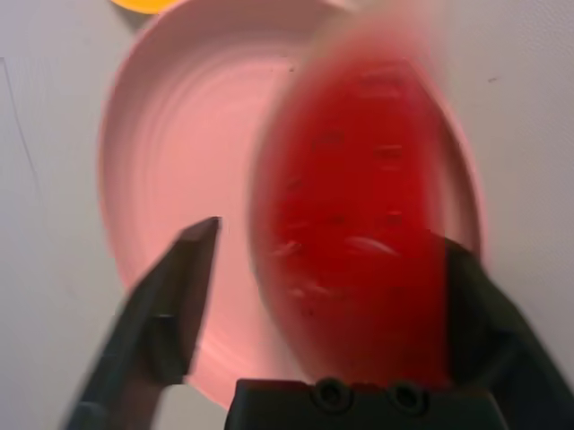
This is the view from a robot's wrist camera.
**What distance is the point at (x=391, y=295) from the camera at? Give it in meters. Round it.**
0.11 meters

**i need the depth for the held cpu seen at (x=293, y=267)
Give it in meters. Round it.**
I don't see any held cpu in this image.

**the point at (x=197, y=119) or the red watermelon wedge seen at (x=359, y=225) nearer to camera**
the red watermelon wedge seen at (x=359, y=225)

